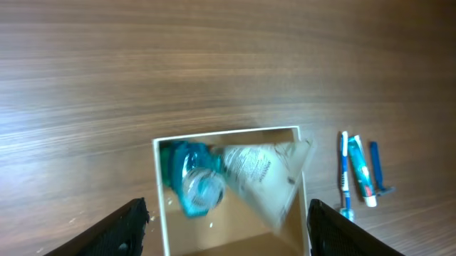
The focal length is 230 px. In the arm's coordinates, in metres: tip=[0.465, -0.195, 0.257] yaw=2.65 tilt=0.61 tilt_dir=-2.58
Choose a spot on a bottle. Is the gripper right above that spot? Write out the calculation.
Bottle: pixel (194, 186)
Spot straight below the gripper: (184, 174)
Offset right in the picture ≈ 0.006 m
Offset up in the picture ≈ -0.008 m
Picture right, in the arm's axes = (cos(yaw), sin(yaw)) = (cos(2.65), sin(2.65)) = (-0.882, 0.472)
Picture up, in the arm's axes = (-sin(yaw), cos(yaw)) = (-0.472, -0.882)
Move = offset right × picture right + offset up × picture up = 0.006 × (-0.882, 0.472) + (-0.008) × (-0.472, -0.882) = (-0.002, 0.010) m
New position = tip + move = (0.465, -0.195) + (-0.002, 0.010) = (0.463, -0.185) m
Length of the move = √((-0.002)² + 0.010²) = 0.010 m
Lined up (within 0.02 m)? 0.010 < 0.02, so yes
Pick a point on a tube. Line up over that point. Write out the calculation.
Tube: pixel (260, 174)
Spot straight below the gripper: (184, 174)
Offset right in the picture ≈ 0.068 m
Offset up in the picture ≈ -0.001 m
Picture right, in the arm's axes = (cos(yaw), sin(yaw)) = (cos(2.65), sin(2.65)) = (-0.882, 0.472)
Picture up, in the arm's axes = (-sin(yaw), cos(yaw)) = (-0.472, -0.882)
Move = offset right × picture right + offset up × picture up = 0.068 × (-0.882, 0.472) + (-0.001) × (-0.472, -0.882) = (-0.060, 0.033) m
New position = tip + move = (0.465, -0.195) + (-0.060, 0.033) = (0.405, -0.162) m
Length of the move = √((-0.060)² + 0.033²) = 0.068 m
Lined up before the move (within 0.02 m)? 0.068 ≥ 0.02, so no
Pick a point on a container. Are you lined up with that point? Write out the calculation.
Container: pixel (228, 133)
Spot straight below the gripper: (184, 174)
Offset right in the picture ≈ 0.089 m
Offset up in the picture ≈ 0.043 m
Picture right, in the arm's axes = (cos(yaw), sin(yaw)) = (cos(2.65), sin(2.65)) = (-0.882, 0.472)
Picture up, in the arm's axes = (-sin(yaw), cos(yaw)) = (-0.472, -0.882)
Move = offset right × picture right + offset up × picture up = 0.089 × (-0.882, 0.472) + 0.043 × (-0.472, -0.882) = (-0.099, 0.004) m
New position = tip + move = (0.465, -0.195) + (-0.099, 0.004) = (0.366, -0.191) m
Length of the move = √((-0.099)² + 0.004²) = 0.099 m
Lined up (within 0.02 m)? 0.099 ≥ 0.02, so no
